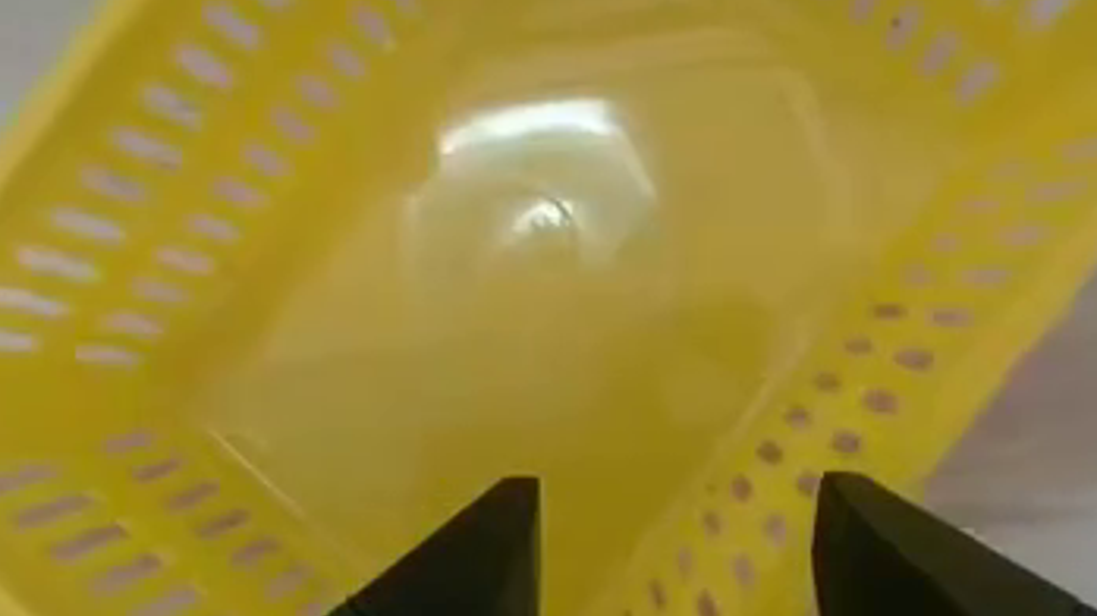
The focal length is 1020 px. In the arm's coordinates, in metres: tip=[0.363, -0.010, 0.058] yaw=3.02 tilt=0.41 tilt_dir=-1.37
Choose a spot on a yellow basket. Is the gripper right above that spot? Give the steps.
Yellow basket: pixel (545, 281)
Spot straight below the gripper: (700, 458)
Offset right in the image ≈ -0.028 m
Offset up in the image ≈ 0.032 m
Image right, in the arm's axes = (cos(yaw), sin(yaw)) = (cos(3.02), sin(3.02)) = (-0.993, 0.121)
Image up, in the arm's axes = (-sin(yaw), cos(yaw)) = (-0.121, -0.993)
Move = offset right * image right + offset up * image up = -0.028 * (-0.993, 0.121) + 0.032 * (-0.121, -0.993) = (0.024, -0.035) m
Goal = tip + move = (0.363, -0.010) + (0.024, -0.035) = (0.387, -0.045) m
Distance to move = sqrt(0.024^2 + (-0.035)^2) = 0.042 m
Lined up (within 0.02 m)? 0.042 >= 0.02, so no
